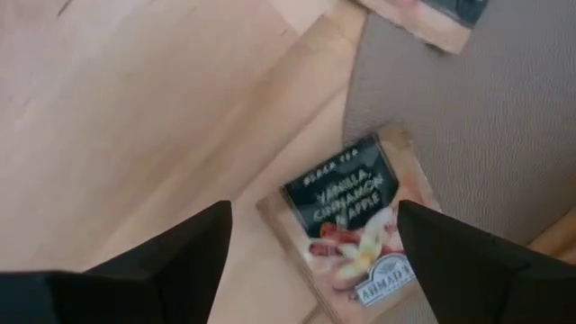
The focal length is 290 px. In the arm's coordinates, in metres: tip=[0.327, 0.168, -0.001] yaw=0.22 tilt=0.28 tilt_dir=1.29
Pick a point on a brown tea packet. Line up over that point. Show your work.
Brown tea packet: pixel (328, 214)
Going straight down, the gripper lands at: (313, 210)
Offset right in the image: about 0.007 m
Offset up in the image: about -0.002 m
Image right, in the arm's axes = (cos(yaw), sin(yaw)) = (cos(0.22), sin(0.22)) = (0.976, 0.218)
Image up, in the arm's axes = (-sin(yaw), cos(yaw)) = (-0.218, 0.976)
Move = offset right * image right + offset up * image up = 0.007 * (0.976, 0.218) + (-0.002) * (-0.218, 0.976) = (0.007, 0.000) m
Target = tip + move = (0.327, 0.168) + (0.007, 0.000) = (0.334, 0.168) m
Distance to move = sqrt(0.007^2 + 0.000^2) = 0.007 m
Lined up to begin with (within 0.02 m)? 0.007 < 0.02, so yes
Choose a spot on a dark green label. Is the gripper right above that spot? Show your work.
Dark green label: pixel (345, 189)
Going straight down, the gripper lands at: (313, 210)
Offset right in the image: about 0.013 m
Offset up in the image: about 0.008 m
Image right, in the arm's axes = (cos(yaw), sin(yaw)) = (cos(0.22), sin(0.22)) = (0.976, 0.218)
Image up, in the arm's axes = (-sin(yaw), cos(yaw)) = (-0.218, 0.976)
Move = offset right * image right + offset up * image up = 0.013 * (0.976, 0.218) + 0.008 * (-0.218, 0.976) = (0.011, 0.011) m
Target = tip + move = (0.327, 0.168) + (0.011, 0.011) = (0.338, 0.179) m
Distance to move = sqrt(0.011^2 + 0.011^2) = 0.016 m
Lined up (within 0.02 m)? 0.016 < 0.02, so yes
